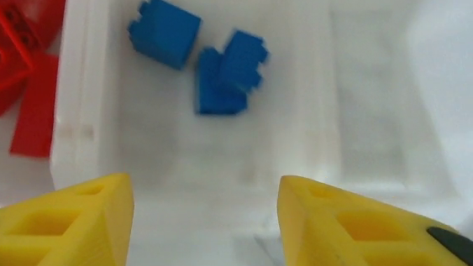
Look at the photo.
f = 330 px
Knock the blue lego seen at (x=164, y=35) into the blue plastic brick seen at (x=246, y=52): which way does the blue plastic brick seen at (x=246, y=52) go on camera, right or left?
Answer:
right
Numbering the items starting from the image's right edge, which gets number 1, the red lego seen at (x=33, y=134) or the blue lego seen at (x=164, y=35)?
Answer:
the blue lego
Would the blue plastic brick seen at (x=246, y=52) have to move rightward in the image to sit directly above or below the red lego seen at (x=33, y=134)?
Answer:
no
